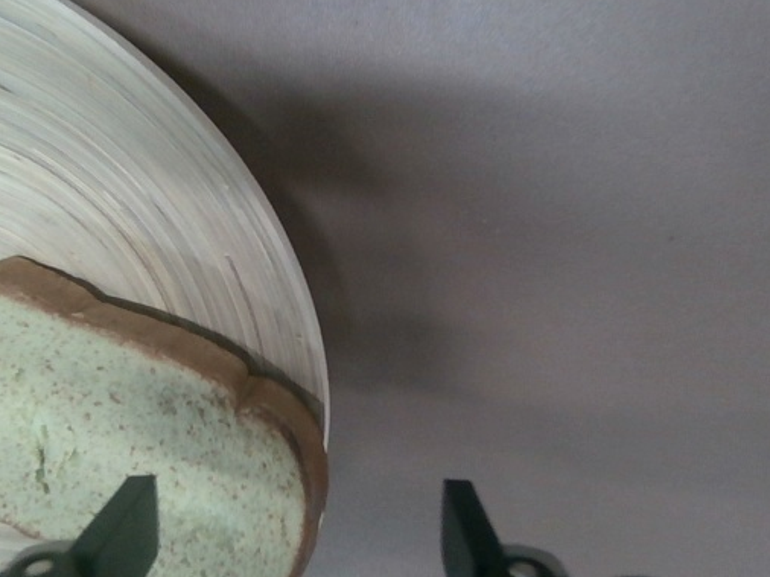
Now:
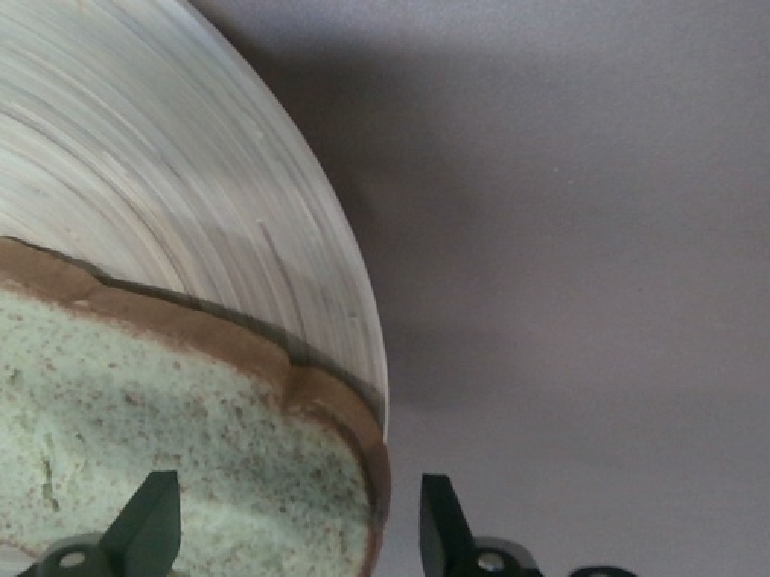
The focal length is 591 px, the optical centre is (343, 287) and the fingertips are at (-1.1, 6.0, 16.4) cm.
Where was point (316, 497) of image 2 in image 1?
[262, 487]
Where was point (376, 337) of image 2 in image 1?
[318, 355]
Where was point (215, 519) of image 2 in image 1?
[179, 504]
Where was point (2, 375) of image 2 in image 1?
[8, 372]
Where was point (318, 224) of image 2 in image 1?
[272, 260]
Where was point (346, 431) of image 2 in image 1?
[286, 431]
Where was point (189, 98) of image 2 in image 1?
[173, 155]
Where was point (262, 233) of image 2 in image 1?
[229, 265]
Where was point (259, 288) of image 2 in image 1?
[226, 309]
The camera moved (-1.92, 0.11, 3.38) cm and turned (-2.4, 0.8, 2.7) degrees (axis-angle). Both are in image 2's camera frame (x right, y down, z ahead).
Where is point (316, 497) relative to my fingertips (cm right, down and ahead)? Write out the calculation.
Same point in image 1: (262, 487)
Lens distortion: small
Without the rotation = (262, 487) rotated by (2.4, -0.8, -2.7) degrees = (264, 464)
Disparity in x = 264 - 316 = -52 px
Pixels from centre = 264 - 343 = -79 px
Depth = (focal length * move right - pixels from centre * move ahead) / disparity = (591 * (-1.92) - (-79) * 3.38) / (-52) = (-1134.72 - (-267.02)) / (-52) = -867.7 / (-52) = 16.7 cm
Right of the camera = (x - centre x) * depth / focal length = (316 - 343) * 16.7 / 591 = -0.8 cm
Down from the camera = (y - centre y) * depth / focal length = (497 - 287) * 16.7 / 591 = 5.9 cm
Offset = (right, down, depth) - fingertips = (-0.8, 5.9, 16.7) - (-1.1, 6.0, 16.4) = (0.3, -0.1, 0.3) cm
Between the fingers? yes
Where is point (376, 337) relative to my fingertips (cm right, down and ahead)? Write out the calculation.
Same point in image 1: (318, 355)
Lens distortion: small
Without the rotation = (318, 355) rotated by (2.4, -0.8, -2.7) degrees = (312, 331)
Disparity in x = 312 - 376 = -64 px
Pixels from centre = 312 - 343 = -31 px
Depth = (focal length * move right - pixels from centre * move ahead) / disparity = (591 * (-1.92) - (-31) * 3.38) / (-64) = (-1134.72 - (-104.78)) / (-64) = -1029.94 / (-64) = 16.1 cm
Right of the camera = (x - centre x) * depth / focal length = (376 - 343) * 16.1 / 591 = 0.9 cm
Down from the camera = (y - centre y) * depth / focal length = (337 - 287) * 16.1 / 591 = 1.4 cm
Offset = (right, down, depth) - fingertips = (0.9, 1.4, 16.1) - (-1.1, 6.0, 16.4) = (2.0, -4.6, -0.3) cm
Between the fingers? no
